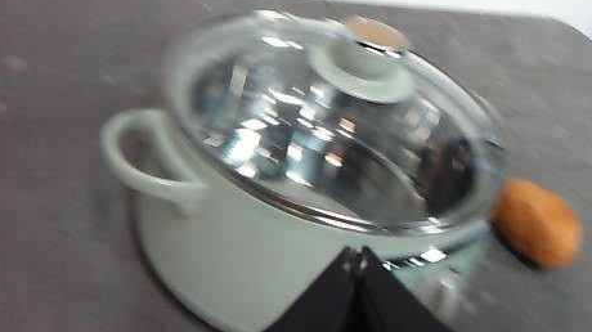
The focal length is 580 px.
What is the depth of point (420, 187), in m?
0.478
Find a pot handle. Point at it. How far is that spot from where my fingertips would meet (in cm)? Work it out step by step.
Where the fingertips would meet: pixel (355, 266), depth ≈ 13.3 cm
Pot handle: pixel (187, 192), depth ≈ 31.6 cm
Ahead = object depth − fingertip depth = 31.6 − 13.3 = 18.3 cm
Right of the fingertips ≈ -9.1 cm
Down from the fingertips ≈ -0.3 cm
Total distance = √(ahead² + right² + down²) = √(18.3² + (-9.1)² + (-0.3)²) = 20.4 cm
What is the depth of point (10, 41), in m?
0.576
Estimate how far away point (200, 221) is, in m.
0.328
